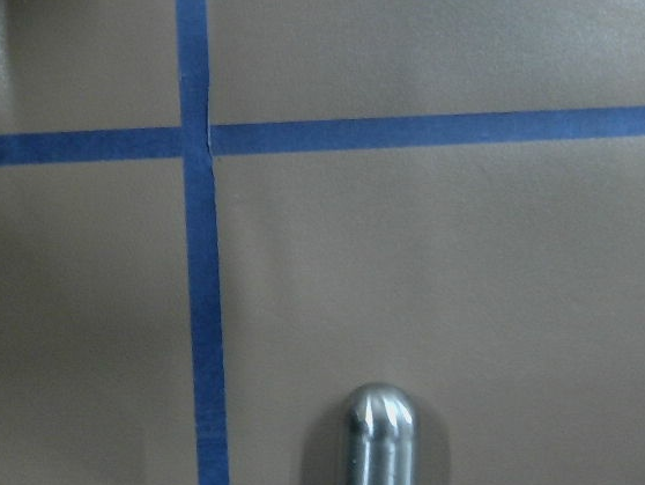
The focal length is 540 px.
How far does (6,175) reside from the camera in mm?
172

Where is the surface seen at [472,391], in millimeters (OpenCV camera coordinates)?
(48, 48, 171)

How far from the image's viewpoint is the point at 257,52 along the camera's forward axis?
0.565ft

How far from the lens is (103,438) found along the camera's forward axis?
170mm

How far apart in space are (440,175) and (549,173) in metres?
0.035

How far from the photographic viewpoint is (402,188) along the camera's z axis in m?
0.172

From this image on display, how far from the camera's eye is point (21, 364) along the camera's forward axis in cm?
17.1

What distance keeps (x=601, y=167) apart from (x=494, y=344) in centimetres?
6.7

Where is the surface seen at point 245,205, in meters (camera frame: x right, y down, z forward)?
(-0.024, -0.012, 0.172)

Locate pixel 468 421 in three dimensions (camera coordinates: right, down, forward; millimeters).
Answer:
(47, 57, 171)

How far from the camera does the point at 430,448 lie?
0.559 ft

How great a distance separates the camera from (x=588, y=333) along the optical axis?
171 mm

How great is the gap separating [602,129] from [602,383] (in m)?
0.082

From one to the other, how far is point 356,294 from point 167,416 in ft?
0.232

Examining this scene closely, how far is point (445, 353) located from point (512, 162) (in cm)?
6.5

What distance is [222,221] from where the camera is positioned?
0.172 m

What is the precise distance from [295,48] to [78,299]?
0.344 feet

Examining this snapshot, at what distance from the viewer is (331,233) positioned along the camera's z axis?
0.172 metres
